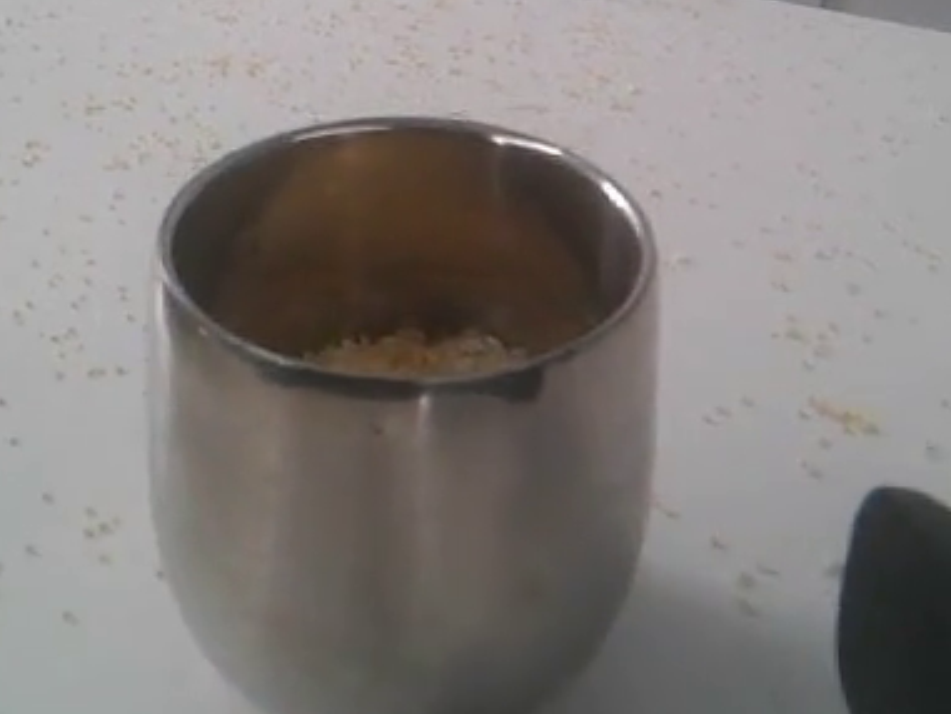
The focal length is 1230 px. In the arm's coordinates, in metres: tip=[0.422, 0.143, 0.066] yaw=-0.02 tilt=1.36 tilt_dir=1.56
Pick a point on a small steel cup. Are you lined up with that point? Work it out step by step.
Small steel cup: pixel (398, 555)
Spot straight below the gripper: below the picture
Error right in the picture ≈ 0.005 m
Error up in the picture ≈ 0.022 m
Picture right, in the arm's axes = (cos(yaw), sin(yaw)) = (cos(-0.02), sin(-0.02)) = (1.000, -0.020)
Picture up, in the arm's axes = (-sin(yaw), cos(yaw)) = (0.020, 1.000)
Move = error right · picture right + error up · picture up = 0.005 · (1.000, -0.020) + 0.022 · (0.020, 1.000) = (0.005, 0.022) m
New position = tip + move = (0.422, 0.143) + (0.005, 0.022) = (0.427, 0.165) m
Distance to move = √(0.005² + 0.022²) = 0.023 m
Lined up (within 0.02 m)? 0.023 ≥ 0.02, so no
